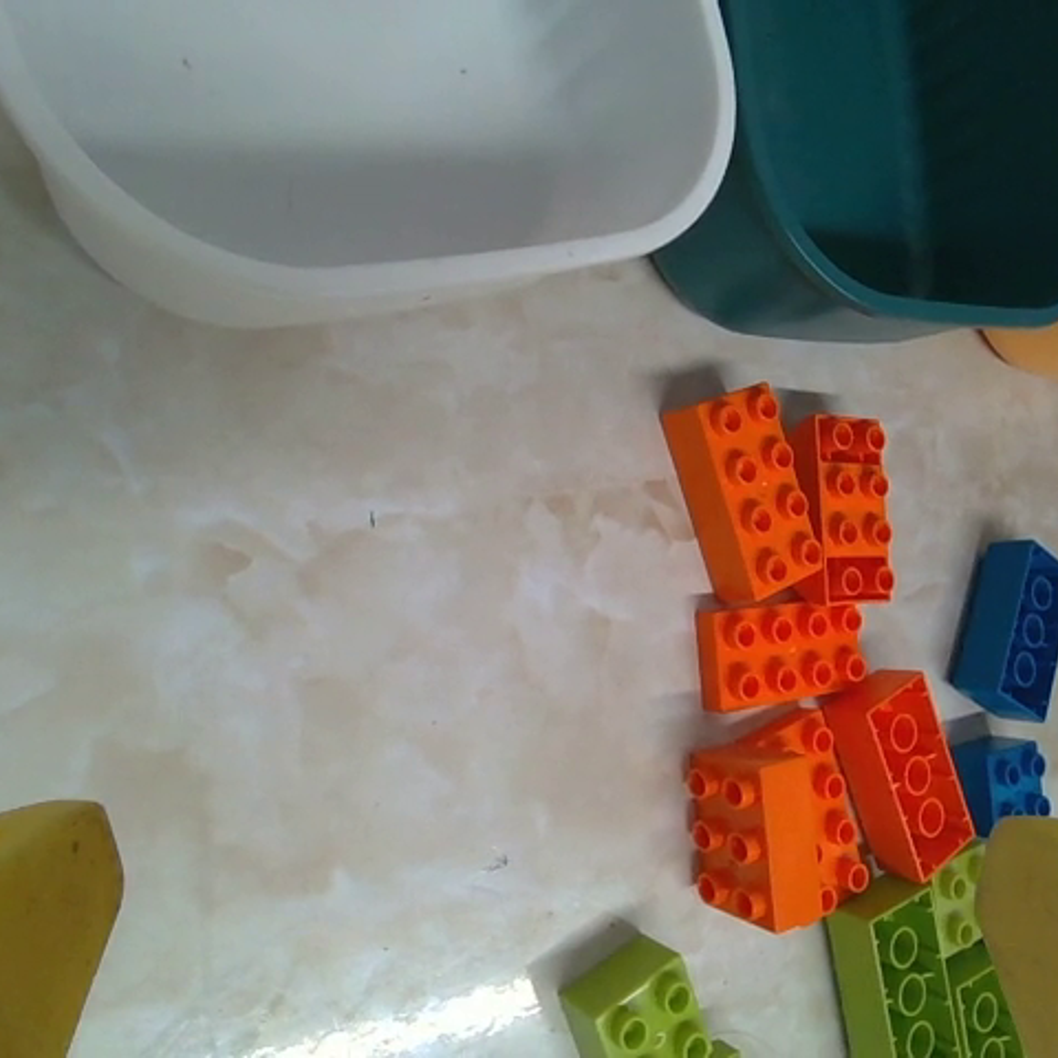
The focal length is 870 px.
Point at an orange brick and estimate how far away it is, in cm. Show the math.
Pixel: (730, 452)
Opposite edges: (715, 400), (775, 594)
Span in the image = √((775 - 715)² + (594 - 400)²) = 203 px
Actual span ≈ 6.2 cm
Depth = focal length · actual span / span in the image = 870 · 6.2 / 203 = 26.6 cm
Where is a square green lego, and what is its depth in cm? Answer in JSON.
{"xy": [629, 1008], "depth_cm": 23.2}
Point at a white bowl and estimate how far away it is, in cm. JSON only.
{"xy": [272, 164], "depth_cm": 22.1}
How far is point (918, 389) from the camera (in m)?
0.34
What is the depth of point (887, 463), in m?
0.33
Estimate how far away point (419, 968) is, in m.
0.23
